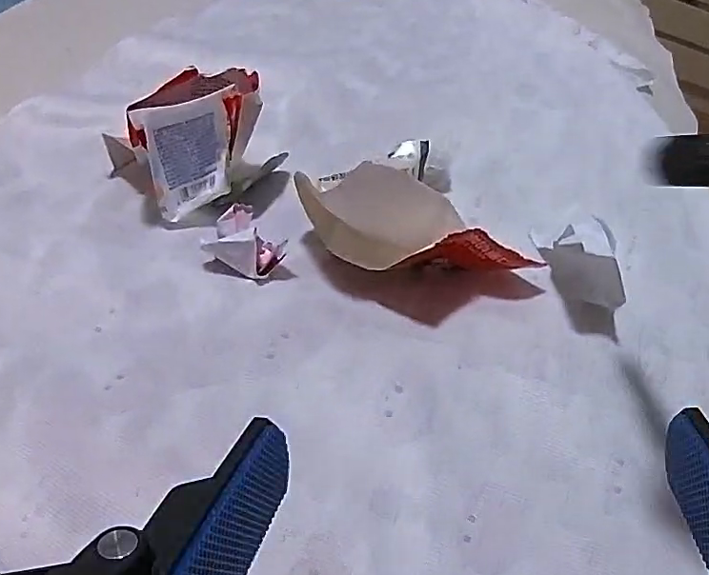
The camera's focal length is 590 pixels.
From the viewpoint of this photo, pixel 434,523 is 19.4 cm away.
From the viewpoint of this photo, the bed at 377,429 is 22.3 cm away.
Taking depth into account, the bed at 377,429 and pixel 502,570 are 7.2 cm apart.
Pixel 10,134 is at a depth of 40.9 cm.
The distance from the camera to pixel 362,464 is 21.0 cm.
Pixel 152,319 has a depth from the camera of 26.3 cm.
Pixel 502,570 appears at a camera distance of 18.2 cm.
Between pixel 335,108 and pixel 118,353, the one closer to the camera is pixel 118,353.
